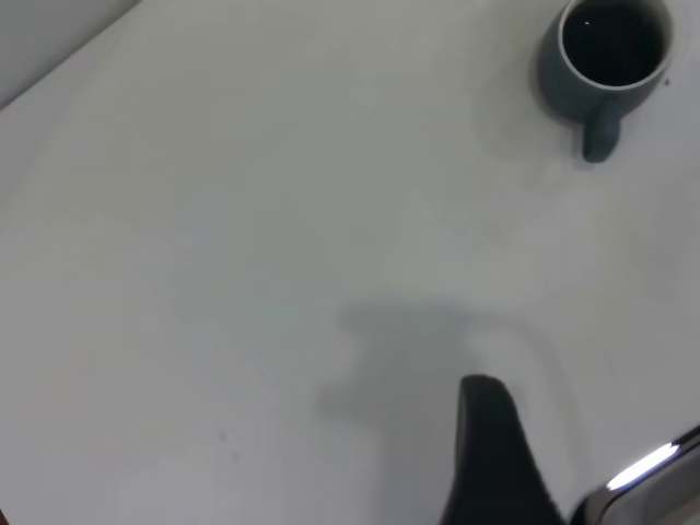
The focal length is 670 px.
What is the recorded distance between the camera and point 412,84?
587 millimetres

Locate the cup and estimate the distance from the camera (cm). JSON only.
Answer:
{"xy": [606, 55], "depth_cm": 54.5}

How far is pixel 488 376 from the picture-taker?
0.570m

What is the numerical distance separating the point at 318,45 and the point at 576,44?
0.219 m

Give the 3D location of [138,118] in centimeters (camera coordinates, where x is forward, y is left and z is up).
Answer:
(62.0, 20.1, 14.0)

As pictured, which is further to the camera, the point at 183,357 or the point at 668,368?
the point at 183,357

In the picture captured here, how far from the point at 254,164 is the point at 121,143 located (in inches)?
5.00

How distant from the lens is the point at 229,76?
0.610 meters

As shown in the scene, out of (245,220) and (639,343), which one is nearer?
(639,343)

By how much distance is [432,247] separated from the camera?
58.1 centimetres

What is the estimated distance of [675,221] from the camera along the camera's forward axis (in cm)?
55.5

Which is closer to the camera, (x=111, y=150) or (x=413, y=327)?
(x=413, y=327)

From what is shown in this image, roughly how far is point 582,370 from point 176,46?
45.9 cm

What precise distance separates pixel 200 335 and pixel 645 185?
0.404m

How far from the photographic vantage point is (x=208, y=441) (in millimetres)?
601

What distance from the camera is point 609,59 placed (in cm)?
54.5

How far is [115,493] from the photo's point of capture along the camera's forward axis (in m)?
0.610

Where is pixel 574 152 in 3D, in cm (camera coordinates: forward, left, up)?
(56.7, -18.3, 9.9)
